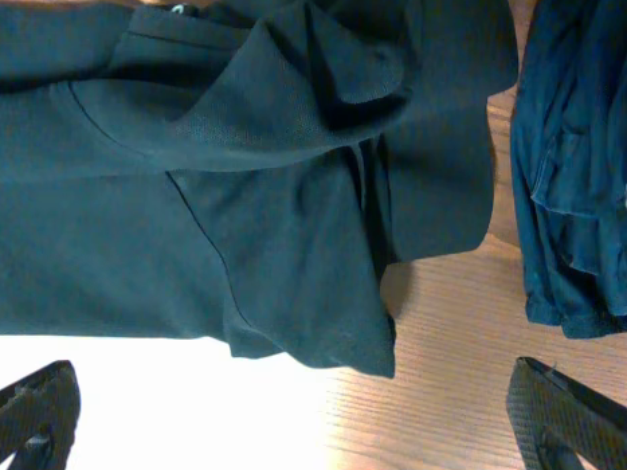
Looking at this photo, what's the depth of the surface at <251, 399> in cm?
30.6
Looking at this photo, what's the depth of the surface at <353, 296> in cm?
22.4
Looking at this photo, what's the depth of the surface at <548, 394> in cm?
8.4
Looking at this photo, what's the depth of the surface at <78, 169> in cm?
22.6
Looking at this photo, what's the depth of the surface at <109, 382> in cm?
29.6
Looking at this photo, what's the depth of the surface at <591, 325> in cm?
25.5
